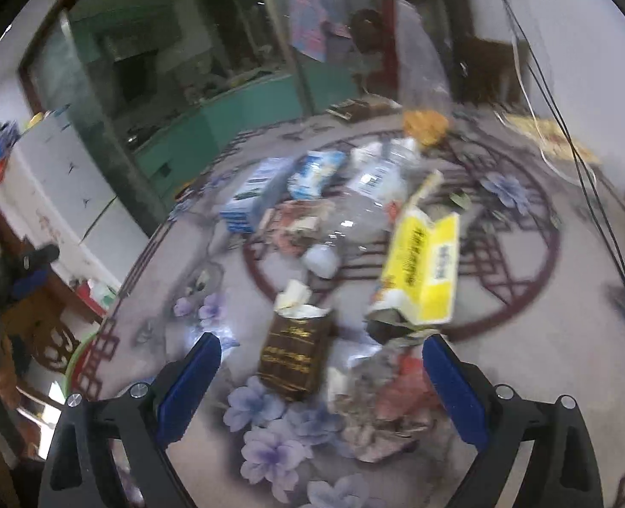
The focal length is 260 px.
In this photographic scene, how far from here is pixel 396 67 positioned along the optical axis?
0.796 metres

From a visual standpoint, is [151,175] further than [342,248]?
Yes

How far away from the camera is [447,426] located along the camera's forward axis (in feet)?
0.444

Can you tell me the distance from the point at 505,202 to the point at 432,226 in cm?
13.3

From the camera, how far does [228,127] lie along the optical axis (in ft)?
8.317

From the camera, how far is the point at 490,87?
589 millimetres

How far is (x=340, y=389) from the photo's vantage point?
0.465 ft

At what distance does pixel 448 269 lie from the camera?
0.186 metres

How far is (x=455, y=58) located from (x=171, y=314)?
118.8 centimetres

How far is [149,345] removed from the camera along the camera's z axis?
26.1 centimetres

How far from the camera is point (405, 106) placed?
406 mm

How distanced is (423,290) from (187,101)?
11.521 ft

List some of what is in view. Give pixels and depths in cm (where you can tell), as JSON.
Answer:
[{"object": "yellow carton", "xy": [423, 268], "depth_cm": 20.1}, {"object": "clear plastic bottle", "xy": [364, 208]}, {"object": "blue-white box", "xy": [253, 195], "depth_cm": 34.0}, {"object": "crumpled wrapper", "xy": [385, 409], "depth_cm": 11.7}, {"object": "dark brown packet", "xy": [295, 353], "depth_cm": 18.1}]

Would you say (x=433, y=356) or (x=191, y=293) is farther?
(x=191, y=293)

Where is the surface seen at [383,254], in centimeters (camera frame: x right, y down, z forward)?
(7.2, 0.0, 25.9)

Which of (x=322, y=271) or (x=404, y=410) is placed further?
(x=322, y=271)

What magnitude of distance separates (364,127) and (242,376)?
1.681ft

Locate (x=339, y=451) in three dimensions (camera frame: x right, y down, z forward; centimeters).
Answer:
(1.8, 13.9, 14.6)
